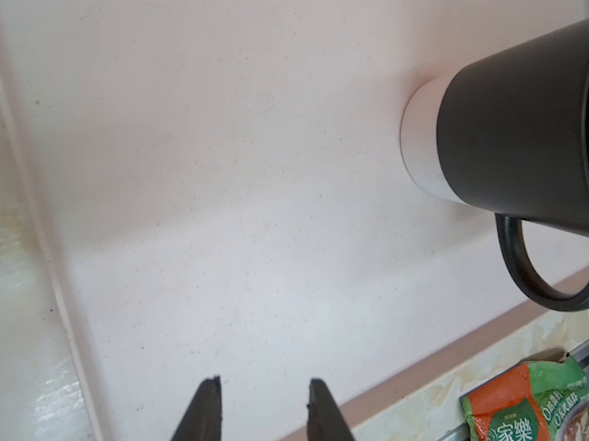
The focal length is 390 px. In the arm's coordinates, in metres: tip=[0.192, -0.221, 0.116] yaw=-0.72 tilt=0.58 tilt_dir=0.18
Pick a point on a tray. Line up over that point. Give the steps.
Tray: at (218, 22)
Where the gripper would land: (185, 281)
Gap right in the picture ≈ 0.018 m
Gap up in the picture ≈ 0.116 m
Picture right, in the arm's axes = (cos(yaw), sin(yaw)) = (cos(-0.72), sin(-0.72)) = (0.752, -0.659)
Picture up, in the arm's axes = (-sin(yaw), cos(yaw)) = (0.659, 0.752)
Move = gap right × picture right + gap up × picture up = 0.018 × (0.752, -0.659) + 0.116 × (0.659, 0.752) = (0.090, 0.075) m
Goal = tip + move = (0.192, -0.221) + (0.090, 0.075) = (0.282, -0.146) m
Distance to move = √(0.090² + 0.075²) = 0.117 m
Lined up already (within 0.02 m)? 0.117 ≥ 0.02, so no
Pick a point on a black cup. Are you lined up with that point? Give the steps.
Black cup: at (563, 134)
Where the gripper would land: (185, 281)
Gap right in the picture ≈ 0.110 m
Gap up in the picture ≈ 0.062 m
Picture right, in the arm's axes = (cos(yaw), sin(yaw)) = (cos(-0.72), sin(-0.72)) = (0.752, -0.659)
Picture up, in the arm's axes = (-sin(yaw), cos(yaw)) = (0.659, 0.752)
Move = gap right × picture right + gap up × picture up = 0.110 × (0.752, -0.659) + 0.062 × (0.659, 0.752) = (0.124, -0.026) m
Goal = tip + move = (0.192, -0.221) + (0.124, -0.026) = (0.316, -0.247) m
Distance to move = √(0.124² + (-0.026)²) = 0.127 m
Lined up (within 0.02 m)? 0.127 ≥ 0.02, so no
